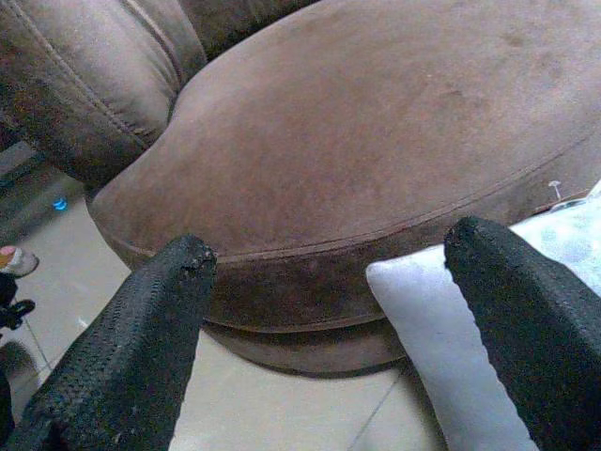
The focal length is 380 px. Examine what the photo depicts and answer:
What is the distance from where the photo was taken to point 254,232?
0.33 meters

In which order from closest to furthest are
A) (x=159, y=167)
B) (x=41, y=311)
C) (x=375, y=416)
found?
(x=159, y=167), (x=375, y=416), (x=41, y=311)

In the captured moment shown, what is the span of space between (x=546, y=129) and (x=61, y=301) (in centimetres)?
104.5

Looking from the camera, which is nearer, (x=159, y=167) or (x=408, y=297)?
(x=408, y=297)

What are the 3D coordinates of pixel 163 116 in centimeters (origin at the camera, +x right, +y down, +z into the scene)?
(-18.4, -14.3, 48.7)

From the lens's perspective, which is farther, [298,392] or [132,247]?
[298,392]

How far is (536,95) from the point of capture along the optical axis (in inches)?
12.99

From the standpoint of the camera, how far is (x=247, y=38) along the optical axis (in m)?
0.62

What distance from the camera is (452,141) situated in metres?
0.32

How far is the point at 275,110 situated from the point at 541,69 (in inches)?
9.78

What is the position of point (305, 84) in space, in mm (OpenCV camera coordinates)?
(-1, -149, 396)

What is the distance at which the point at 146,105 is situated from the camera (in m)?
0.45

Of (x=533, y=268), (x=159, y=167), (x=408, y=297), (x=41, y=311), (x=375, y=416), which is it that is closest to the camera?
(x=533, y=268)

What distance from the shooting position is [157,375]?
0.07 m

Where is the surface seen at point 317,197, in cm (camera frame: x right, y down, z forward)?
(1.0, -2.4, 31.9)

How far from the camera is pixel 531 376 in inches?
2.78

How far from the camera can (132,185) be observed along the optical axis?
0.41 metres

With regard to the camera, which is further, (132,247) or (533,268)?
(132,247)

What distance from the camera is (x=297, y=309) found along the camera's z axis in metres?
0.38

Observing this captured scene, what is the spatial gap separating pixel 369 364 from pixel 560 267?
0.48m

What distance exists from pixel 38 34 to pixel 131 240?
8.22 inches

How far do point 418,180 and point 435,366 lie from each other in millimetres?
156

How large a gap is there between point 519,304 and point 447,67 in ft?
1.11
